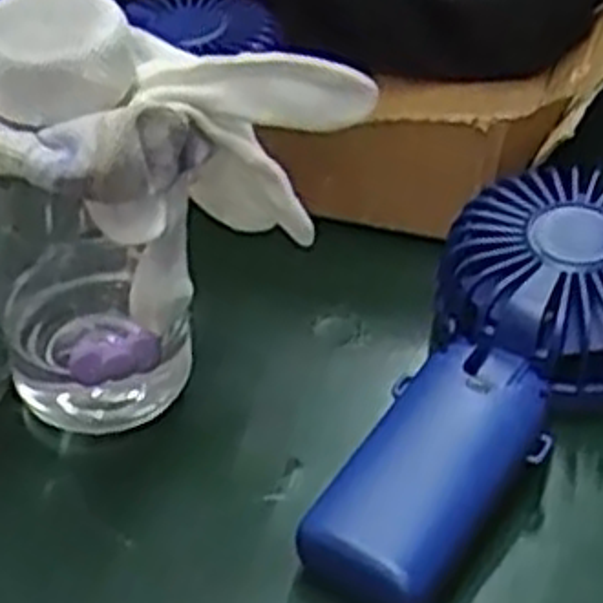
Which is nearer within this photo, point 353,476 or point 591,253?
point 353,476

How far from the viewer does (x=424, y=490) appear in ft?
1.146

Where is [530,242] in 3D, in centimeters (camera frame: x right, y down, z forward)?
(7.8, -2.0, 40.5)

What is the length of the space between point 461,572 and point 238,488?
0.264 ft

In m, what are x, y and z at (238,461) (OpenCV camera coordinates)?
(-0.022, 0.055, 0.397)

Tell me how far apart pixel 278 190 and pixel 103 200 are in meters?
0.060

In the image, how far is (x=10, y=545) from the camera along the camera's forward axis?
1.203 ft

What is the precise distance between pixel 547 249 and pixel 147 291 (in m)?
0.141

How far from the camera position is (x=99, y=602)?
351mm

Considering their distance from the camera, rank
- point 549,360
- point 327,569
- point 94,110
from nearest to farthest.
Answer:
point 94,110
point 327,569
point 549,360

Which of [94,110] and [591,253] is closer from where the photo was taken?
[94,110]

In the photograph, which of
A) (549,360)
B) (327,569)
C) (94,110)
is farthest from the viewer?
(549,360)

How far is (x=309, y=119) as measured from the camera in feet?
1.109

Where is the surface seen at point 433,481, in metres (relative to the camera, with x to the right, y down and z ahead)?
(0.040, 0.054, 0.352)

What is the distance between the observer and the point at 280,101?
33.4 cm

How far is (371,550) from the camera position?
33.5 cm

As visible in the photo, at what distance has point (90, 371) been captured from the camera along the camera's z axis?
14.56 inches

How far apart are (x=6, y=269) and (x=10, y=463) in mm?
69

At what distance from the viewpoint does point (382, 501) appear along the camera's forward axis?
34.8cm

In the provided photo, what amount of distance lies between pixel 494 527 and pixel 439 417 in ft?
0.124

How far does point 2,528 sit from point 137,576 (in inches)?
1.96

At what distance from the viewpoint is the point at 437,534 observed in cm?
34.3
